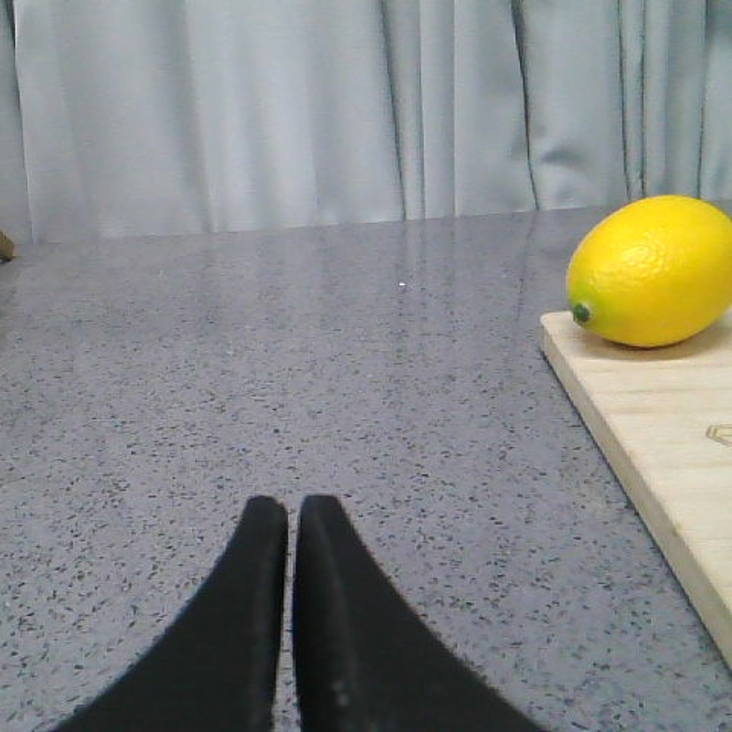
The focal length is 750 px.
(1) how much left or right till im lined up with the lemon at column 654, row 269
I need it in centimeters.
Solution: right 15.7 centimeters
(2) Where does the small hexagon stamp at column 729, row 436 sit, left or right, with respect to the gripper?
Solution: right
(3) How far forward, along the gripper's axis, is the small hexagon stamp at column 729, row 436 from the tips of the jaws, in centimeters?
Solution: 14.7 centimeters
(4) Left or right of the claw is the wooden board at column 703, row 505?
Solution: right
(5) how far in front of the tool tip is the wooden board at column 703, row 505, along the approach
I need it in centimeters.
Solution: 10.8 centimeters
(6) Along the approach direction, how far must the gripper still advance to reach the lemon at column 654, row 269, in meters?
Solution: 0.213 meters
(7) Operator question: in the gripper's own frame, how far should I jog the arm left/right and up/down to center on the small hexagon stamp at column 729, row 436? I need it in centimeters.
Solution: right 16.1 centimeters, down 6.0 centimeters
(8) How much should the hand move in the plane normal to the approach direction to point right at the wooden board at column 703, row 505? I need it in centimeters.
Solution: right 13.2 centimeters, down 6.3 centimeters
